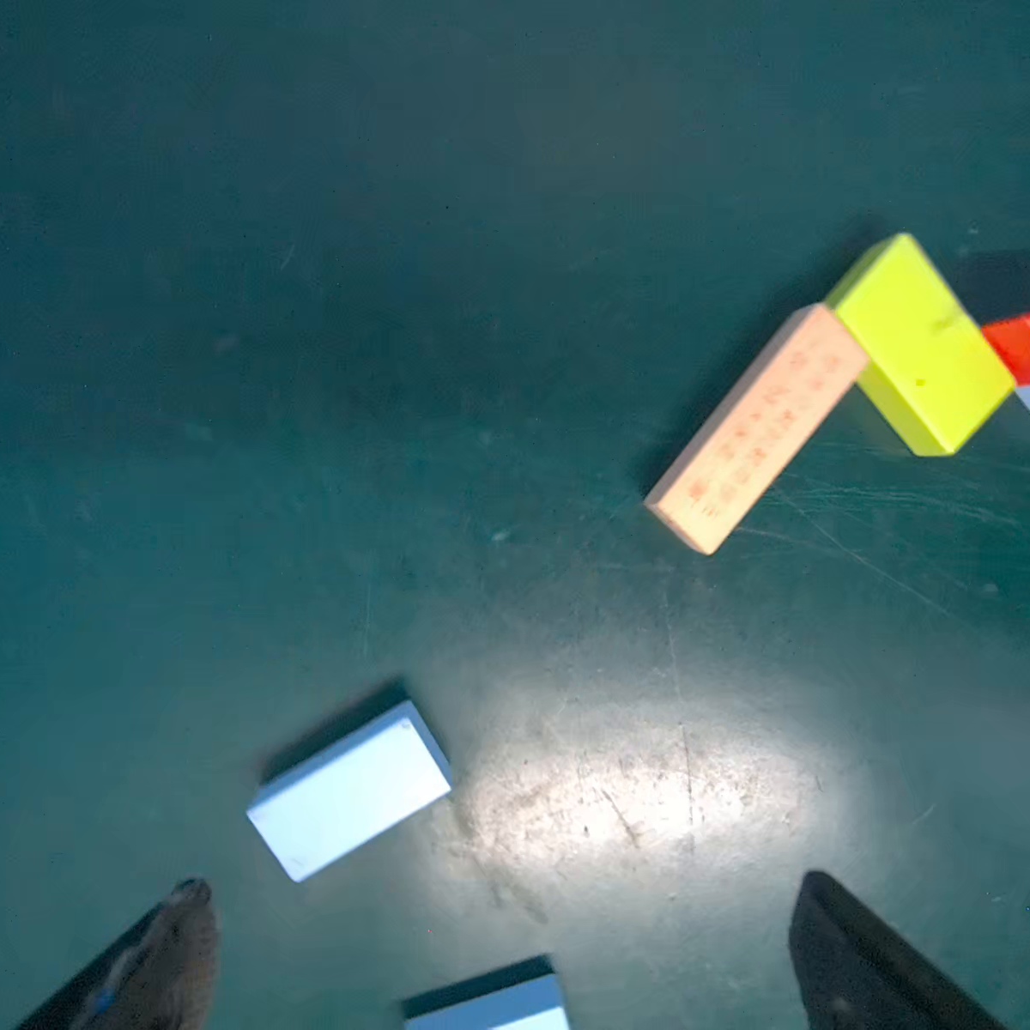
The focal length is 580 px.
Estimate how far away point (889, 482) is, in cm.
20.0
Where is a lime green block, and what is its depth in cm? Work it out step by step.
Pixel: (935, 380)
Endpoints: (853, 266), (973, 432)
Size in the image = sqrt((973 - 853)**2 + (432 - 266)**2) = 205 px
Real size ~ 6.3 cm
Depth = focal length * real size / size in the image = 580 * 6.3 / 205 = 17.8 cm
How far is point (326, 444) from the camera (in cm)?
18.5
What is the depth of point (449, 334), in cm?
18.2
